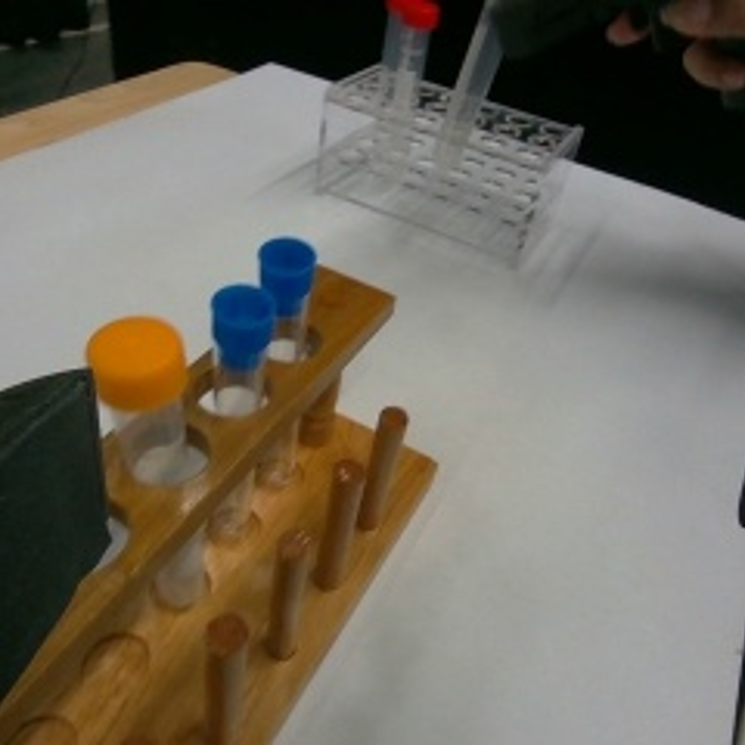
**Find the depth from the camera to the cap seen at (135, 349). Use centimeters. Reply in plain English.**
From the viewpoint of this photo, the cap seen at (135, 349) is 14.5 cm away.

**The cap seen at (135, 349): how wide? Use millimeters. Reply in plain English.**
To grasp the cap seen at (135, 349), the gripper must open about 20 mm.

